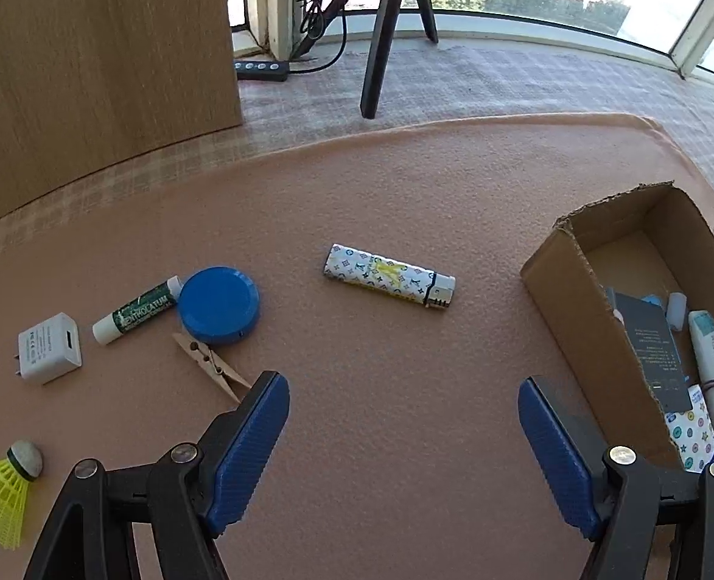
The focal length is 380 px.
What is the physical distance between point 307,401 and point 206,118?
0.246 meters

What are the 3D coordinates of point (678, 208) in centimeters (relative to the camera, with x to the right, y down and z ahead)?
(27.1, -6.8, 22.7)

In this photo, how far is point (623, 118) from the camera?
0.356 meters

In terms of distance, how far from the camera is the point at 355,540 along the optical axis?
171mm

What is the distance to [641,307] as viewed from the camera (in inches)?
8.76

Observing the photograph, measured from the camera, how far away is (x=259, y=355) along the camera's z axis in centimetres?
21.5

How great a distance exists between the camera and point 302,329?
223 millimetres

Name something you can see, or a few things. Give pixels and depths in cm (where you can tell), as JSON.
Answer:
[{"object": "wooden clothespin", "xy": [211, 366], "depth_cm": 19.9}, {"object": "white charger plug", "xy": [48, 348]}, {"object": "bench", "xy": [433, 178], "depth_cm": 28.2}, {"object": "open brown cardboard box", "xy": [570, 281], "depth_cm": 19.2}, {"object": "white patterned lighter", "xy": [391, 284], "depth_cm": 22.8}, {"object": "green-and-white lip balm stick", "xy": [138, 311], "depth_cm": 20.7}]

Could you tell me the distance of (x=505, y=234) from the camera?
0.860 ft

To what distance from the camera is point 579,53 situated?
1.467 ft

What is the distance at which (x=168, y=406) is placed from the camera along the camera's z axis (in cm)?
19.7

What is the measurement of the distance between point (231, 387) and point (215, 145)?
20.5 cm

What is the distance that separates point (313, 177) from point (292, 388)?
0.156m

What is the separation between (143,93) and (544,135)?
37.5 cm

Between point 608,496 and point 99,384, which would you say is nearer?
point 608,496

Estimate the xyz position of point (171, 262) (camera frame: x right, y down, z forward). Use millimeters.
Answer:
(-129, -18, 238)

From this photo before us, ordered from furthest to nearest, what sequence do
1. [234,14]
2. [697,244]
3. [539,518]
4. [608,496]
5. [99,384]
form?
1. [234,14]
2. [697,244]
3. [99,384]
4. [539,518]
5. [608,496]

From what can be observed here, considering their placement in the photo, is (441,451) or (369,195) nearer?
(441,451)
